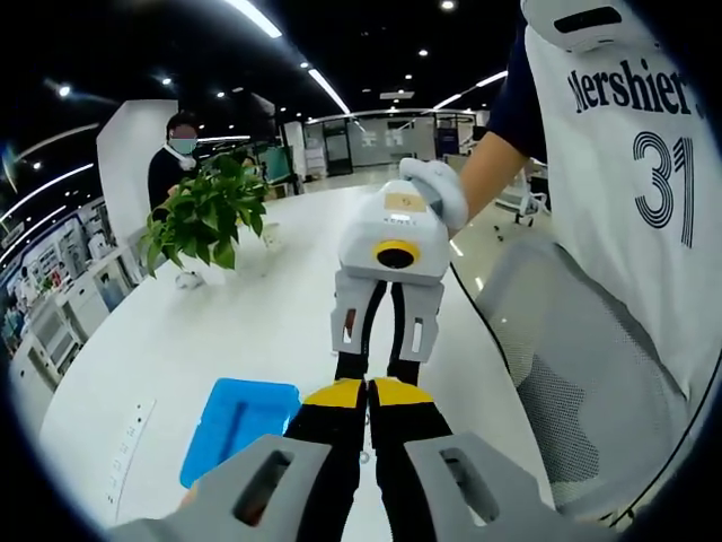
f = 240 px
**What distance is point 520,217 from the camera at, in cm? Number only.**
225.6

**Could you figure out which of point 507,407 and point 346,282 is farther away?**
point 507,407

**How far away does point 272,306 sit from the point where this was shot, in cm? Number only.**
47.5

**Estimate the distance from the camera to point 292,192. Answer in cm. Number only.**
178.2

**Range to point 197,255, in cm? Number only.**
43.9

**What depth would a depth sensor at the camera report for point 455,343, in cm? Number only.**
33.6

**What's the spatial distance between point 197,255 and point 346,282, in cm? Number only.**
44.5

